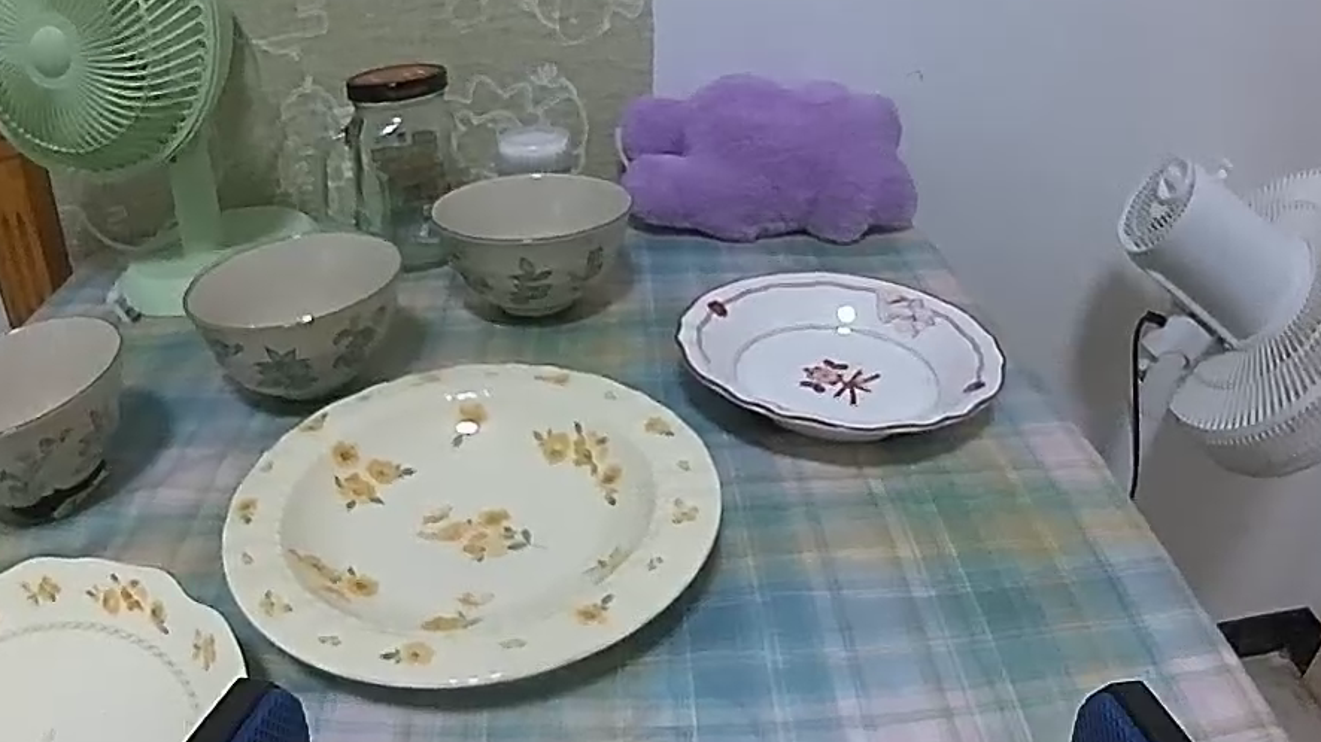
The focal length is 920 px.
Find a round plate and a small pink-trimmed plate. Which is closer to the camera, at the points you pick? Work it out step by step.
Round plate: at (459, 525), depth ~ 39.0 cm
Small pink-trimmed plate: at (841, 356), depth ~ 51.9 cm
Compare the depths: 39.0 < 51.9
Closer: round plate
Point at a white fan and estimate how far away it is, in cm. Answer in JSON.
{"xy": [1296, 289], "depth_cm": 62.3}
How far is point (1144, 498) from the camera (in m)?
1.02
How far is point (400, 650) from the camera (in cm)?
29.1
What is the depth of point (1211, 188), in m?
0.61
